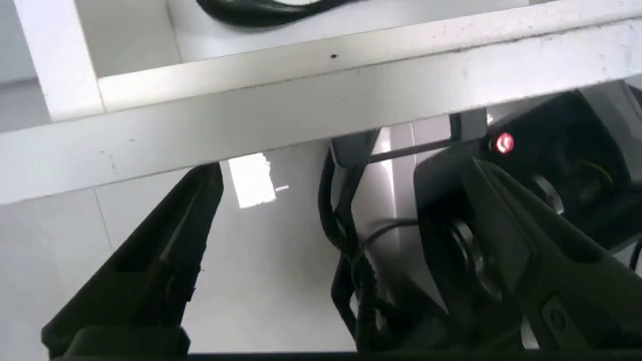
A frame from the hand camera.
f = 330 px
Q1. Can you estimate how far the surface at (562, 290) is from the surface at (557, 298)? Report lengths in centimetres.
A1. 0.3 centimeters

Q2. Can you estimate how far the surface at (571, 305) is from the surface at (594, 257)?
(a) 1.6 centimeters (b) 3.2 centimeters
A2. a

Q3. Can you estimate how far the surface at (518, 214) is from the surface at (491, 207)? Report lengths in centimetres.
A3. 1.2 centimeters

Q4. What depth does the camera see the surface at (571, 305) at?
(a) 14.5 centimeters (b) 7.4 centimeters
A4. b

Q5. distance camera the surface at (594, 257)
(a) 4.0 centimeters (b) 8.0 centimeters (c) 2.0 centimeters (d) 16.0 centimeters
A5. b

